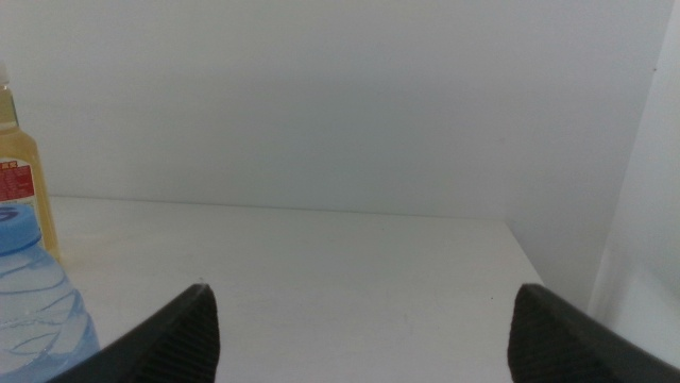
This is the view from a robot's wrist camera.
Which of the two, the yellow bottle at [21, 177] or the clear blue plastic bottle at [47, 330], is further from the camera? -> The yellow bottle
